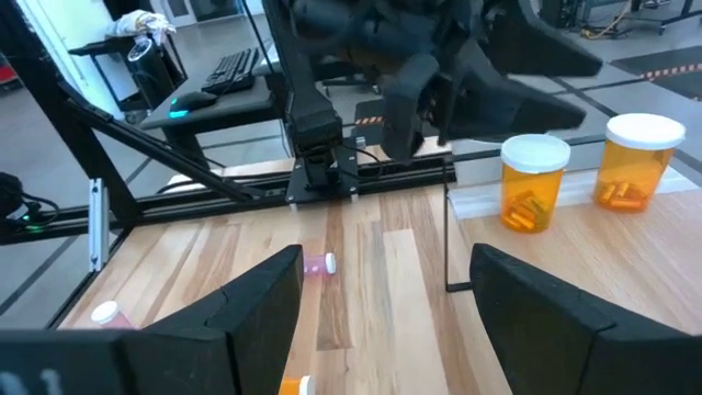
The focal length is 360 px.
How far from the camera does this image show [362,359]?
37.1 centimetres

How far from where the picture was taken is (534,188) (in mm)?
254

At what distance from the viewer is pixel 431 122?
0.715 feet

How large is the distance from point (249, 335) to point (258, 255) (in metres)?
0.487

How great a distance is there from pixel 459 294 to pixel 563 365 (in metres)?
0.371

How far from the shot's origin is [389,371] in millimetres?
355

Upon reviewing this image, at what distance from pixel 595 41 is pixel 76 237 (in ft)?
14.771

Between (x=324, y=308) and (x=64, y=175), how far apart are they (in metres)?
3.131

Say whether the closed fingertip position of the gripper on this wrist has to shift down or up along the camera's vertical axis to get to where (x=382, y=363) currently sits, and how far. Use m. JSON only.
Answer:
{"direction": "down", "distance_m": 0.152}

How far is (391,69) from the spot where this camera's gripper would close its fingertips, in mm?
182

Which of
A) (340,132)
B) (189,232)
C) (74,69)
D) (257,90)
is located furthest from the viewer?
(74,69)

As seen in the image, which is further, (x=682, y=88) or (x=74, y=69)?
(x=74, y=69)

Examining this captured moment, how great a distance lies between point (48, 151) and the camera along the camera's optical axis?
3.085 meters

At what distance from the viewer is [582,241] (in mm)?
262

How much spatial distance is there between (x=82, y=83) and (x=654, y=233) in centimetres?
412.2

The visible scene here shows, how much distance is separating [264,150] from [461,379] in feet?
7.970

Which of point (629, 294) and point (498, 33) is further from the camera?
point (498, 33)

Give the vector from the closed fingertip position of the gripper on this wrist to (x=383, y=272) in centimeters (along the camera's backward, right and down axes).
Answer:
(-35.5, 2.5, 7.9)

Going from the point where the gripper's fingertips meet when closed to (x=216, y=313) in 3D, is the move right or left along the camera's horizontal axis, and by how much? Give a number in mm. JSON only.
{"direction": "left", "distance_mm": 36}

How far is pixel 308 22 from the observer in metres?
0.268

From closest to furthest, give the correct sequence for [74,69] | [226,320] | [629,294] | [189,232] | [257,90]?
1. [226,320]
2. [629,294]
3. [189,232]
4. [257,90]
5. [74,69]

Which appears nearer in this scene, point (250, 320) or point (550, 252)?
point (250, 320)

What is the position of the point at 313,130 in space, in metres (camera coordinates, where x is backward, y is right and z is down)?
(-0.527, -0.064, -0.101)

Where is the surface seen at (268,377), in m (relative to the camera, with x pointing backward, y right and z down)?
(-0.076, -0.019, 0.039)

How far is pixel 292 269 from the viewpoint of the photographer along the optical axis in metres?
0.090

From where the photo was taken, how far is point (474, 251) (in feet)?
0.338

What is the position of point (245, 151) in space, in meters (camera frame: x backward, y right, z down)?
(-2.612, -0.818, -0.339)
